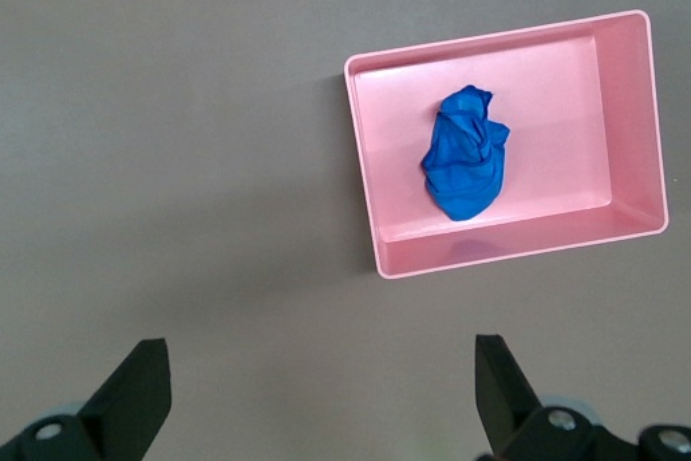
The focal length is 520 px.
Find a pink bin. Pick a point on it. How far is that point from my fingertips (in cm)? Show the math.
Where the fingertips would meet: at (322, 346), depth ≈ 16.4 cm
Pink bin: at (572, 82), depth ≈ 63.4 cm
Ahead = object depth − fingertip depth = 63.4 − 16.4 = 47.0 cm
Right of the fingertips ≈ 27.5 cm
Down from the fingertips ≈ -15.2 cm
Distance = √(ahead² + right² + down²) = √(47.0² + 27.5² + (-15.2)²) = 56.5 cm
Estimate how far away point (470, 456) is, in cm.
69.6
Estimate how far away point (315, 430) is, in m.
0.688
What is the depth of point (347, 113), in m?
0.634
